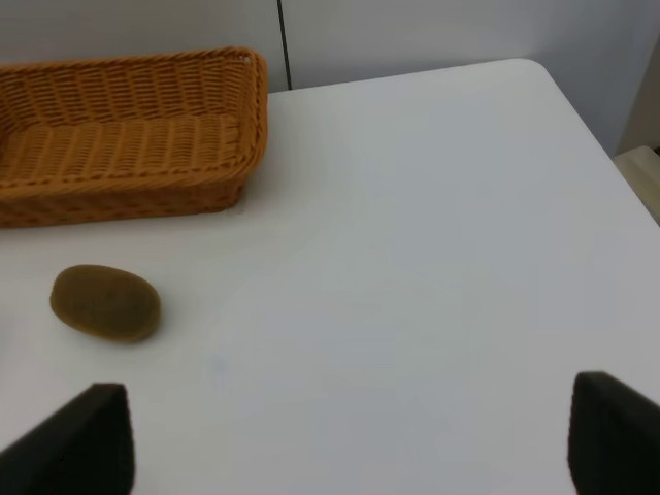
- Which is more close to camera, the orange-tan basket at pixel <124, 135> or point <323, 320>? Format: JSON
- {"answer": "point <323, 320>"}
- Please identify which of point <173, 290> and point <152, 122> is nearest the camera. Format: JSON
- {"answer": "point <173, 290>"}
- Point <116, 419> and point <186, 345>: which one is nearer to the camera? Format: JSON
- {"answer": "point <116, 419>"}
